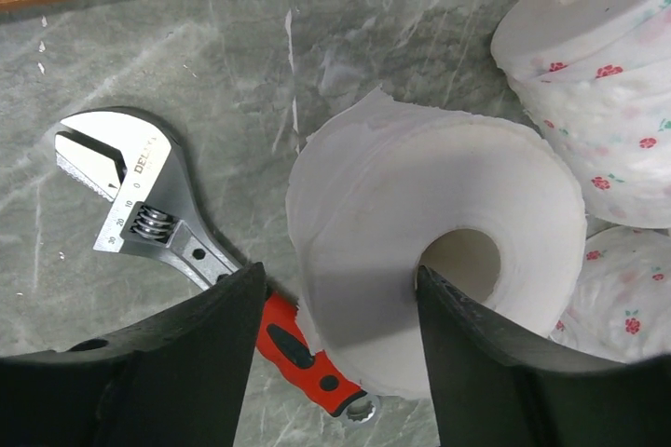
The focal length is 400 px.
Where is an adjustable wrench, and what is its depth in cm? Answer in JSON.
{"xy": [119, 153], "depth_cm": 18.3}
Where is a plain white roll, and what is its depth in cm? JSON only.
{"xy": [413, 174], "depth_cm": 12.9}
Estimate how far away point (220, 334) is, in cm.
9.8
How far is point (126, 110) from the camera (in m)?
0.190
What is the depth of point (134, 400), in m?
0.061
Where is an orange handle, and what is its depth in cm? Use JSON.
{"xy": [308, 370], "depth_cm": 25.1}
